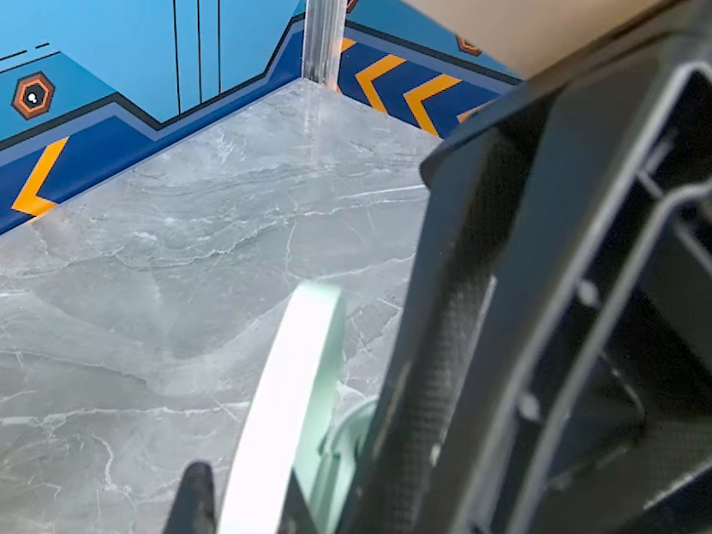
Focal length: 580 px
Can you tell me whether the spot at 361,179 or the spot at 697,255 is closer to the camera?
the spot at 697,255

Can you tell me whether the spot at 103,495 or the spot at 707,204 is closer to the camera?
the spot at 707,204

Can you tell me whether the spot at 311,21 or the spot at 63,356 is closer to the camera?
the spot at 63,356

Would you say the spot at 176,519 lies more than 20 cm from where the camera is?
no

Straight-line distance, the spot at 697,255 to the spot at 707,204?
0.7 cm

